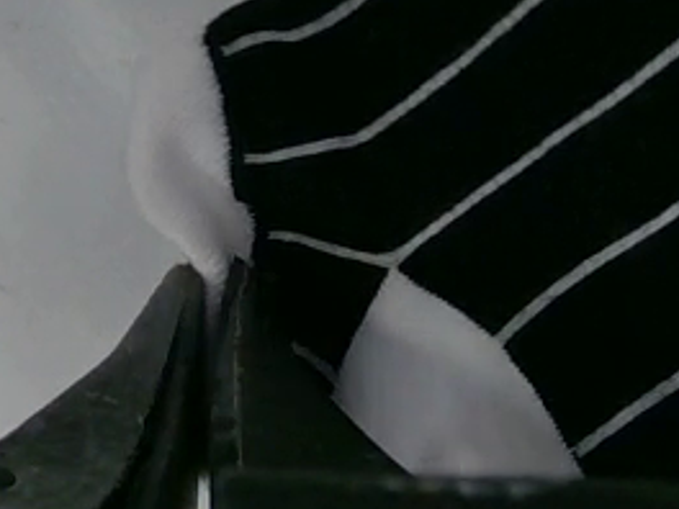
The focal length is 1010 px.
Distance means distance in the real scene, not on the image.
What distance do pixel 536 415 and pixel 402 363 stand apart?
0.02 metres

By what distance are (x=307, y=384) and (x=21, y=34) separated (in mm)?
121

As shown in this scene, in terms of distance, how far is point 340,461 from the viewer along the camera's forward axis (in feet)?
0.27

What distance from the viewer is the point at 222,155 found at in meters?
0.16

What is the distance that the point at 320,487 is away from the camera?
3.5 centimetres

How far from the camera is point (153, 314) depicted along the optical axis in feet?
0.40

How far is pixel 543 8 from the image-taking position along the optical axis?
0.13 metres

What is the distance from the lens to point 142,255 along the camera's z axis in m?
0.18

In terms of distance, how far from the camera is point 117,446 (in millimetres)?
83

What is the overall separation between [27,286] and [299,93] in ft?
0.27

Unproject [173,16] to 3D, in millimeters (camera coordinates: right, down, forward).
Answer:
(-28, -41, 168)

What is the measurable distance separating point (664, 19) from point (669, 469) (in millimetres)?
55

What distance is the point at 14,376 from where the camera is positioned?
0.684 feet

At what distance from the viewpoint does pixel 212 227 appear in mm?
163

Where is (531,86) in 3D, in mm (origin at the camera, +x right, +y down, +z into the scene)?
(25, -22, 133)

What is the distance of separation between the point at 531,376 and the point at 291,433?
6.0 centimetres

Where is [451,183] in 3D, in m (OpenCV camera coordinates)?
(0.015, -0.010, 0.141)
